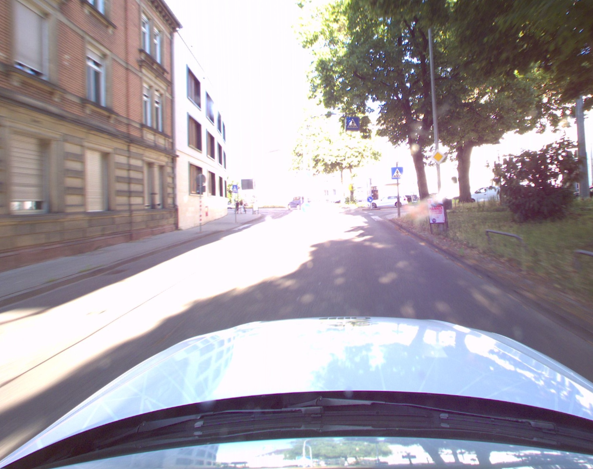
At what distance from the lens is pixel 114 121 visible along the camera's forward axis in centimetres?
1325

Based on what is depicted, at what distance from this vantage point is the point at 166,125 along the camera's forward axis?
57.3 feet

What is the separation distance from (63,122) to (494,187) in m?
13.9

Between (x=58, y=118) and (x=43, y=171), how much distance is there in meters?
1.60

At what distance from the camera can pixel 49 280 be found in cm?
785

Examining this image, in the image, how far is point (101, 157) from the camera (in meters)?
12.9

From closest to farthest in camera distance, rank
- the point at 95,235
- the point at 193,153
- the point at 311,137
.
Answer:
the point at 95,235, the point at 193,153, the point at 311,137

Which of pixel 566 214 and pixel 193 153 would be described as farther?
pixel 193 153

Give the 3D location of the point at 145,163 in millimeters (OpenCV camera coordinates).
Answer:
(-6932, -3400, 16053)

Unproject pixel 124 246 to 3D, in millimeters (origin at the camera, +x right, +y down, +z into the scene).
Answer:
(-6091, 340, 12838)

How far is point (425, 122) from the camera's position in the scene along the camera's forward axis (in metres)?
14.7

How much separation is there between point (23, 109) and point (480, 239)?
12474 millimetres

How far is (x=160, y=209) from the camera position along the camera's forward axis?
55.6 ft

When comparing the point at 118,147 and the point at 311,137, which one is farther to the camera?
the point at 311,137

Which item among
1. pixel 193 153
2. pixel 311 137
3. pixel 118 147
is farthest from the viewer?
pixel 311 137

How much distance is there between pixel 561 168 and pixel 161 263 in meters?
11.6

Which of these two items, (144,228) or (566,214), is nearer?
(566,214)

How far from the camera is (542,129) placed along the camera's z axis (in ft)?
73.5

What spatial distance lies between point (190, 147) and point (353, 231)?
12734 millimetres

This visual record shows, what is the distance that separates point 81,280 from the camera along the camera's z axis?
8.12 meters

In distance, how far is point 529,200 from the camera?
9.05 metres

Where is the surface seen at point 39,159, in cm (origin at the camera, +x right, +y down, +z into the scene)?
(-731, -221, 1028)

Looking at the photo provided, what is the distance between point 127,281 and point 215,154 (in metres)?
22.4
